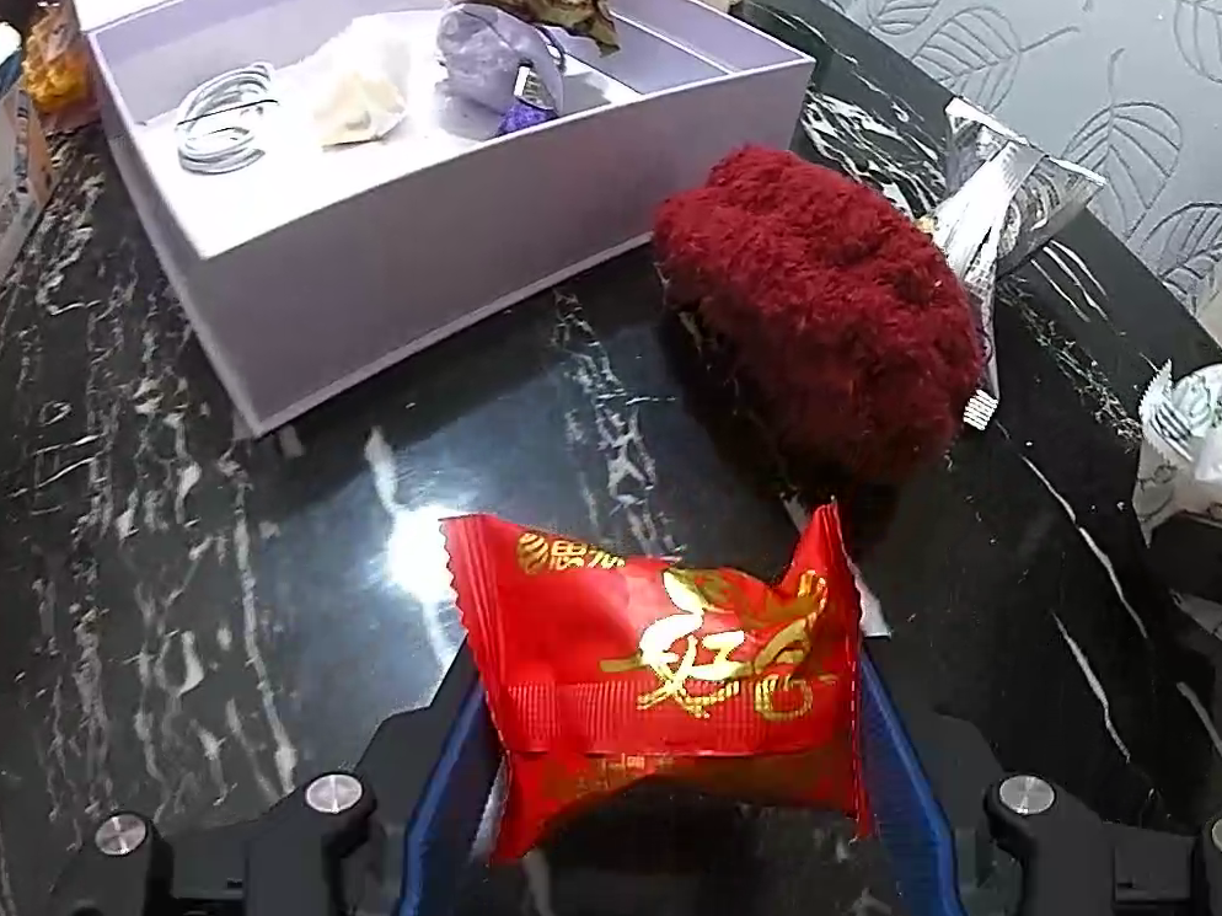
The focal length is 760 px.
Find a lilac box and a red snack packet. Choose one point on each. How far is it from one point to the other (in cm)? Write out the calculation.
Lilac box: at (309, 271), depth ~ 16.1 cm
Red snack packet: at (623, 670), depth ~ 9.4 cm
Offset in the image plane ~ 10.7 cm
Depth offset = 16.1 - 9.4 = 6.7 cm
Distance = sqrt(offset in the image plane**2 + depth offset**2) = sqrt(10.7**2 + 6.7**2) = 12.6 cm
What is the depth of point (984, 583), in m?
0.189
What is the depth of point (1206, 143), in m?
0.342
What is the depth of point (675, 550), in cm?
18.1
